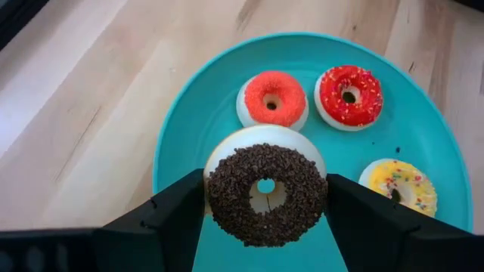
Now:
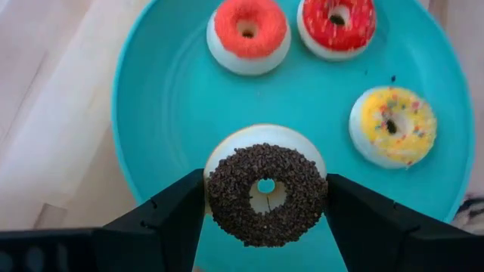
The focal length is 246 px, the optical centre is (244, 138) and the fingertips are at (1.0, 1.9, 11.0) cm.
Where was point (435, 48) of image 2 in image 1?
[435, 130]
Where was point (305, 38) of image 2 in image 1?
[321, 112]
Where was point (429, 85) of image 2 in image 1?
[431, 160]
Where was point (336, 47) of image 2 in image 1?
[348, 121]
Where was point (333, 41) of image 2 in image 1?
[346, 115]
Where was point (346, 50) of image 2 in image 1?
[357, 123]
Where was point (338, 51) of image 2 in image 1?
[349, 124]
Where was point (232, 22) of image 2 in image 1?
[259, 95]
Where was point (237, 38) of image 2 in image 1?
[262, 109]
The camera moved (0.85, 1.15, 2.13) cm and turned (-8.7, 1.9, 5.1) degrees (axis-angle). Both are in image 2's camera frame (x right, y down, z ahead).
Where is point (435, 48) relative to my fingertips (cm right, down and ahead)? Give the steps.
In image 1: (435, 130)
Lens distortion: small
Without the rotation = (435, 130) rotated by (8.7, -1.9, -5.1) degrees = (423, 76)
Disparity in y = 76 - 48 = 28 px
Pixels from centre = 76 - 138 = -62 px
Depth = (focal length * move down - pixels from centre * move ahead) / disparity = (246 * 1.15 - (-62) * 2.13) / 28 = (282.9 - (-132.06)) / 28 = 414.96 / 28 = 14.8 cm
Right of the camera ≈ 11.7 cm
Down from the camera ≈ -5.5 cm
Offset = (right, down, depth) - fingertips = (11.7, -5.5, 14.8) - (1.0, 1.9, 11.0) = (10.7, -7.4, 3.8) cm
Would closing now pinch that exact spot? no
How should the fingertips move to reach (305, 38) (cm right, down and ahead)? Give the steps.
In image 1: (321, 112)
Lens distortion: small
Without the rotation = (321, 112) rotated by (8.7, -1.9, -5.1) degrees = (310, 67)
Disparity in y = 67 - 38 = 29 px
Pixels from centre = 67 - 138 = -71 px
Depth = (focal length * move down - pixels from centre * move ahead) / disparity = (246 * 1.15 - (-71) * 2.13) / 29 = (282.9 - (-151.23)) / 29 = 434.13 / 29 = 15.0 cm
Right of the camera = (x - centre x) * depth / focal length = (305 - 244) * 15.0 / 246 = 3.7 cm
Down from the camera = (y - centre y) * depth / focal length = (38 - 138) * 15.0 / 246 = -6.1 cm
Offset = (right, down, depth) - fingertips = (3.7, -6.1, 15.0) - (1.0, 1.9, 11.0) = (2.7, -8.0, 4.0) cm
Would closing now pinch that exact spot? no
